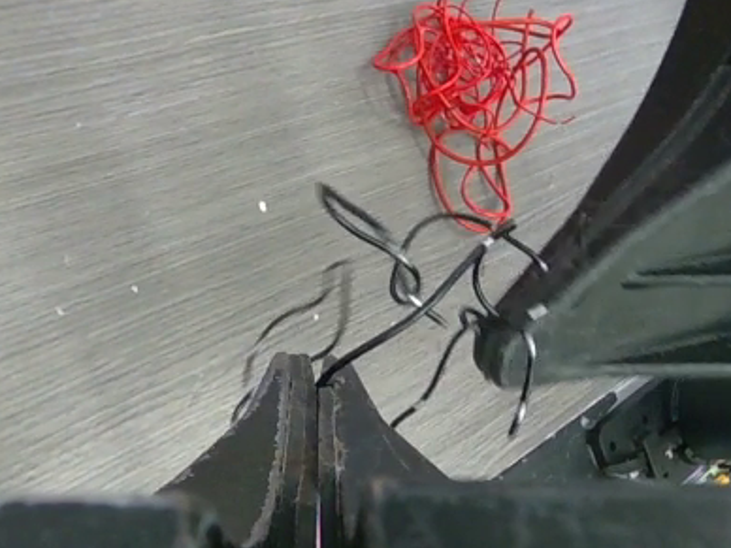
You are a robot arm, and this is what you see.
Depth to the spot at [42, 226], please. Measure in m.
Around 0.308 m.
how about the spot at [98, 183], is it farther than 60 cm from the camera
No.
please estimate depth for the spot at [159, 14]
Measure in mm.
Around 360 mm.
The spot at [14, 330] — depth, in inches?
Around 11.5 in.
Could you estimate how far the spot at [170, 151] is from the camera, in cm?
Around 34.9 cm.
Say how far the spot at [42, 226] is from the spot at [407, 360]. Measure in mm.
Around 200 mm.
